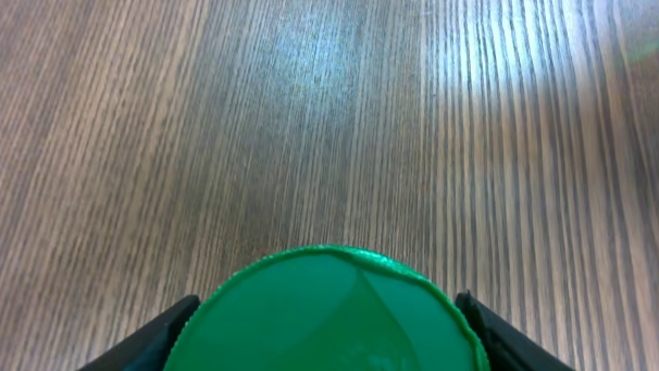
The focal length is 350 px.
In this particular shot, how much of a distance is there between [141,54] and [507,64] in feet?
0.66

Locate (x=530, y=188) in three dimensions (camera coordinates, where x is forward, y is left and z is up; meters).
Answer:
(0.193, -0.110, -0.002)

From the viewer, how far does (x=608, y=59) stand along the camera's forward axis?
0.763 ft

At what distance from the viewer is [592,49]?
0.23m

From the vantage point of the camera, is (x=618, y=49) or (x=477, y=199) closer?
(x=477, y=199)

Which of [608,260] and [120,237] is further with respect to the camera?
[608,260]

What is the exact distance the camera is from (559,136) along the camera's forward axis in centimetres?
20.7

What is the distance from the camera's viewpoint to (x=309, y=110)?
0.18 m

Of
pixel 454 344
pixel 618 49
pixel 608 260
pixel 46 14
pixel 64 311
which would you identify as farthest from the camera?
pixel 618 49

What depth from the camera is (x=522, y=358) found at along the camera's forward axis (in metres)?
0.06

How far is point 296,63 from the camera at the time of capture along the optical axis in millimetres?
183

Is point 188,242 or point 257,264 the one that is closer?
point 257,264

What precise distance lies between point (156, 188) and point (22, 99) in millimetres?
69

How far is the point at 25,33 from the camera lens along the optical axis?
0.523 feet

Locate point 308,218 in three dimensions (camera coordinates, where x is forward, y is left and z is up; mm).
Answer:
(163, 10, -15)

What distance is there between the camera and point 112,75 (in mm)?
162

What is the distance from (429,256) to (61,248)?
159mm

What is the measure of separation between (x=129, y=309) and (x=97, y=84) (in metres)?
0.10

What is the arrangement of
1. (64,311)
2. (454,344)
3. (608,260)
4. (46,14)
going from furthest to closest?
(608,260), (46,14), (64,311), (454,344)

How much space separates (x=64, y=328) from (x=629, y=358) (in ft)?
0.86

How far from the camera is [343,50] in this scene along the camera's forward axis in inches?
7.52

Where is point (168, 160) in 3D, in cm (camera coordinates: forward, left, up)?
(15.7, 7.2, 1.1)

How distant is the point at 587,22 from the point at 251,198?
252mm
